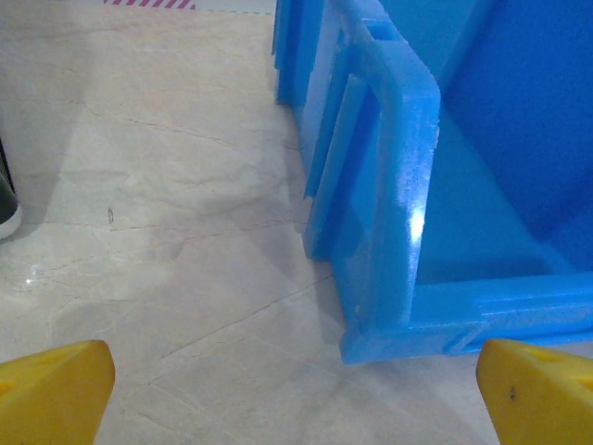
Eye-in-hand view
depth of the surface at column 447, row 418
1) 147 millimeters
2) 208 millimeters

1

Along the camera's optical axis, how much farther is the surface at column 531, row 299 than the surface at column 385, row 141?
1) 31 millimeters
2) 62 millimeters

1

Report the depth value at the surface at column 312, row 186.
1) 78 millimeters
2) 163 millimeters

2

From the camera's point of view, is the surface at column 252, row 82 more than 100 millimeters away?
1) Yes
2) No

1

